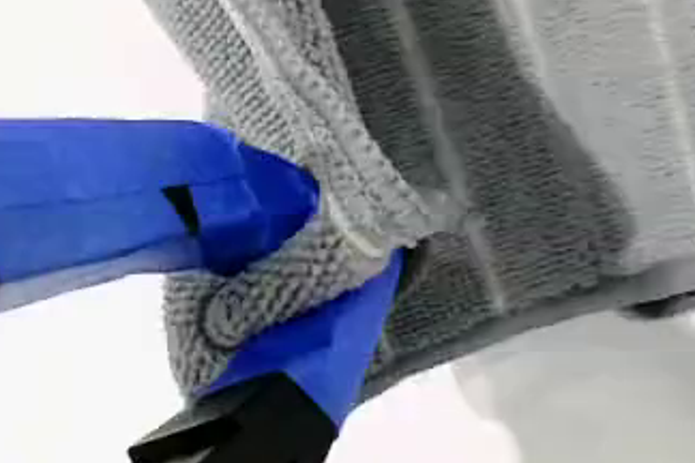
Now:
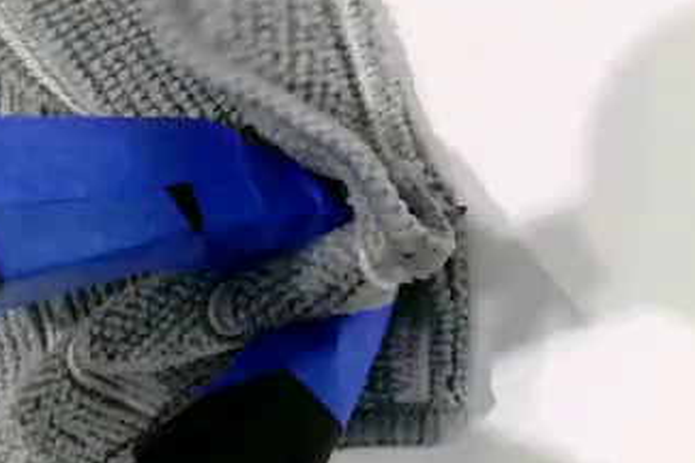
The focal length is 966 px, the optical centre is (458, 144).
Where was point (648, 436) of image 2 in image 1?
out of view
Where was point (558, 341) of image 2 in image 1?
out of view
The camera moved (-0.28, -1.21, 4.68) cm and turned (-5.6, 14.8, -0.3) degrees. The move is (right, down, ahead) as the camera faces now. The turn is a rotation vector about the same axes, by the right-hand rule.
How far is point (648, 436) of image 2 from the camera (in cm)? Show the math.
Same point in image 1: out of view, so can't triangulate
Estimated depth ≈ 15.9 cm
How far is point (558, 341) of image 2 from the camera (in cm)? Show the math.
Same point in image 1: out of view, so can't triangulate
Estimated depth ≈ 15.7 cm
